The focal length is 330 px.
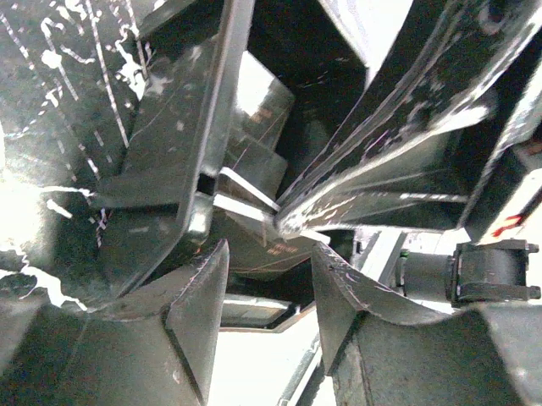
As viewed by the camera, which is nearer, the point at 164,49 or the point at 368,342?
the point at 368,342

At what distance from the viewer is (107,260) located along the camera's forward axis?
0.14 meters

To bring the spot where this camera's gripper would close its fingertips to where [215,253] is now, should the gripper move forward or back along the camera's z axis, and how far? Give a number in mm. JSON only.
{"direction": "back", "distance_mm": 26}

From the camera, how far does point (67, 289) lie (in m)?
0.14

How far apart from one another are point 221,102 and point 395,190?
77mm

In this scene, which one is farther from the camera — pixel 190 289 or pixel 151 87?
pixel 151 87

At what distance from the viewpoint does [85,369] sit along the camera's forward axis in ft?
0.15

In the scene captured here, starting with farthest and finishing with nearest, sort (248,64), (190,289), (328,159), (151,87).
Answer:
(248,64), (151,87), (328,159), (190,289)

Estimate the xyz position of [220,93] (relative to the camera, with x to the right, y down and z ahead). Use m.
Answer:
(-0.017, -0.037, 0.109)

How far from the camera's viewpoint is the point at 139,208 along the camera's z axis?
128 millimetres

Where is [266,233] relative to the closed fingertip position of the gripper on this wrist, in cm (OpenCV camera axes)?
(-0.1, -0.7, 0.3)

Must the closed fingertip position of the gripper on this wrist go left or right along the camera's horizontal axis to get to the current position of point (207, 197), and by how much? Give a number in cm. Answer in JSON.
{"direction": "left", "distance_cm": 1.8}

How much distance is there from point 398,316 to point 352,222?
89 millimetres

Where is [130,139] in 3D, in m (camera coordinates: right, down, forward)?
(-0.071, -0.033, 0.164)

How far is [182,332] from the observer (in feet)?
0.26

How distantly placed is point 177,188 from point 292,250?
0.07 m

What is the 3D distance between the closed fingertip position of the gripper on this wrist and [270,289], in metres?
0.04

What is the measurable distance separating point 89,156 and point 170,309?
111 millimetres

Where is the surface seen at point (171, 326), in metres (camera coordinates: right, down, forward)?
(-0.021, 0.025, 0.070)

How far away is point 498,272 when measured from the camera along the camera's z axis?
0.34 metres

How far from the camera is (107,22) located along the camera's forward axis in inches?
6.31

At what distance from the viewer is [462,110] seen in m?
0.09

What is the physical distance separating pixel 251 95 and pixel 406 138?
11.9cm

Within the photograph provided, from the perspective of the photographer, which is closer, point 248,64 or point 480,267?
point 248,64

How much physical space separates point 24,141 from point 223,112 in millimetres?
87

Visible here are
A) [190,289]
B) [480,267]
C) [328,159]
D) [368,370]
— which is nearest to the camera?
[368,370]

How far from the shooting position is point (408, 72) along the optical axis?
109mm
